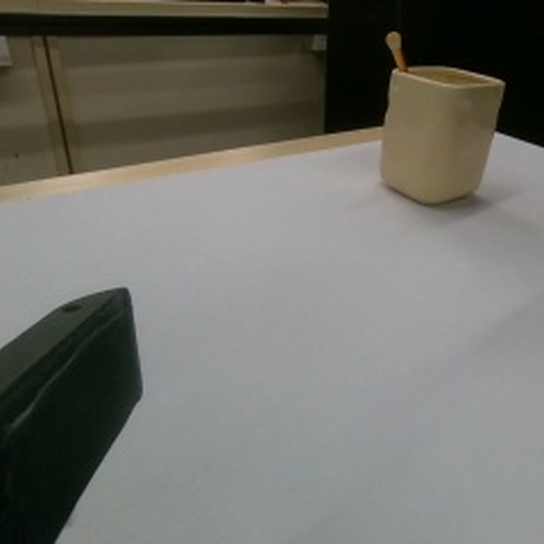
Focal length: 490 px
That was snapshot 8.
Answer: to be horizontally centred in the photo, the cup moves left.
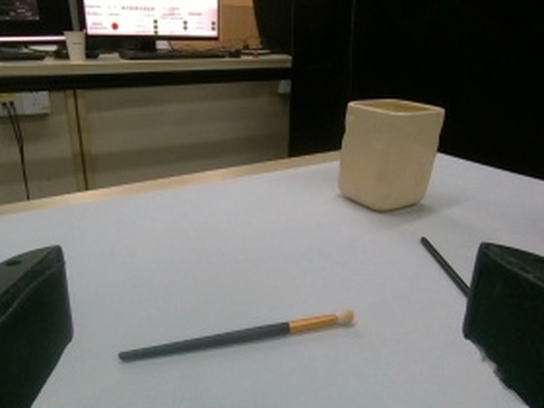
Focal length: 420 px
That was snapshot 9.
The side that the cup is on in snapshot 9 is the right.
